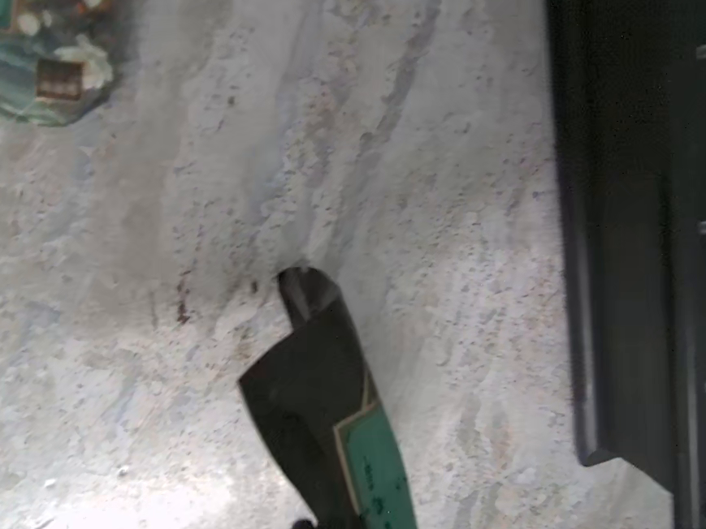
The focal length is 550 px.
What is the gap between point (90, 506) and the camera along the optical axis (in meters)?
0.15

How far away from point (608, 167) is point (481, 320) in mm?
56

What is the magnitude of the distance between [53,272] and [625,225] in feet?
0.51

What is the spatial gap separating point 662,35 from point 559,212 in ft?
0.19

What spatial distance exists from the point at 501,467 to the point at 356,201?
0.10m

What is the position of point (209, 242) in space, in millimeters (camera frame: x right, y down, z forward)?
(-39, -6, 147)

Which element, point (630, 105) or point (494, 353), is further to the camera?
point (494, 353)

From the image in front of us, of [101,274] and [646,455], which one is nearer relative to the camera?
[101,274]

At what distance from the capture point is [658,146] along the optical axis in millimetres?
142

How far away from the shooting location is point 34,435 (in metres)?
0.14

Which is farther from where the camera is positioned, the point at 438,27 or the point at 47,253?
the point at 438,27

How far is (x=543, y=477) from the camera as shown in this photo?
195mm

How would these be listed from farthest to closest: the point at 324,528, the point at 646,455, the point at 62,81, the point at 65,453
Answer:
1. the point at 646,455
2. the point at 65,453
3. the point at 62,81
4. the point at 324,528

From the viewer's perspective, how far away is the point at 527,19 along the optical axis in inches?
6.46

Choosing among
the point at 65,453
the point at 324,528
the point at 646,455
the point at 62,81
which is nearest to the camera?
the point at 324,528

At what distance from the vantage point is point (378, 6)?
15.0cm

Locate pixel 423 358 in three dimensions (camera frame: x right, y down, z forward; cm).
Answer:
(2.1, 2.7, 17.3)

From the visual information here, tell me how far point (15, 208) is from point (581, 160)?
0.16 metres

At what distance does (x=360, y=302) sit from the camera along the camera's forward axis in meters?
0.16

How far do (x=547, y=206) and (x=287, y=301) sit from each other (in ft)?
0.29

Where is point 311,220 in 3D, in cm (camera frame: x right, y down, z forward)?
(-1.2, -1.2, 15.5)

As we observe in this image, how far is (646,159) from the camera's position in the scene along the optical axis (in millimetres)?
147

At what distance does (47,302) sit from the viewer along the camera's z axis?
0.14 m
